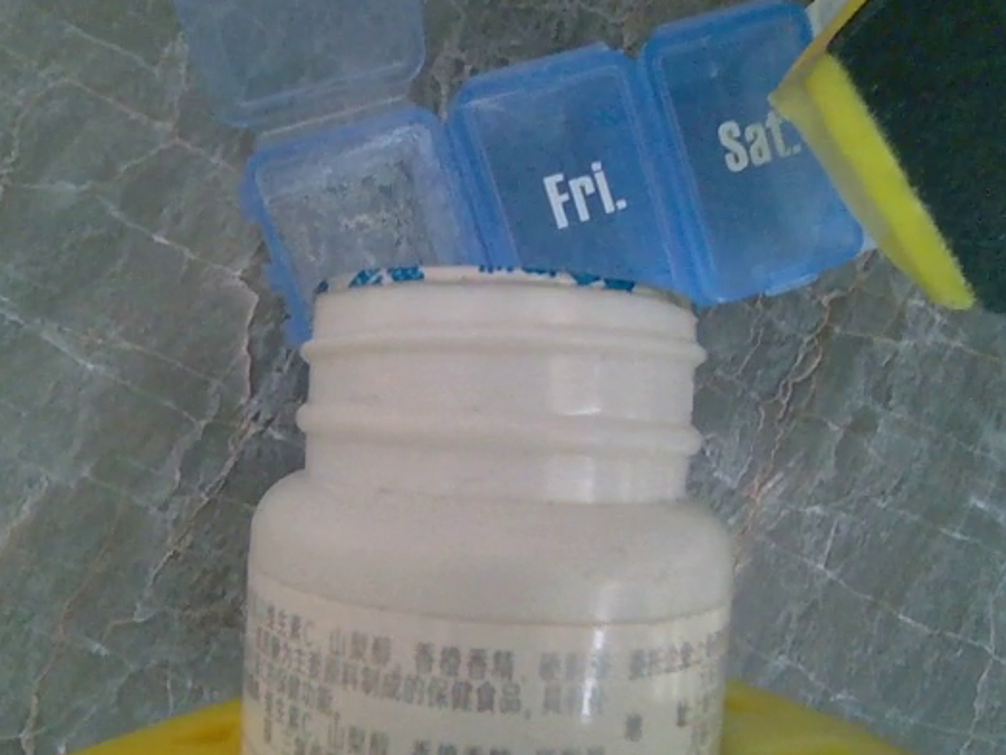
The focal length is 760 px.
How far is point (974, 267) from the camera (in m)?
0.081
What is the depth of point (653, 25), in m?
0.127
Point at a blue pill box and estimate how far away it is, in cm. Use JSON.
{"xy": [624, 168], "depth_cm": 10.4}
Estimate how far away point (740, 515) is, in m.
0.136
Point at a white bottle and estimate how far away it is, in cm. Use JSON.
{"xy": [490, 548], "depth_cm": 5.7}
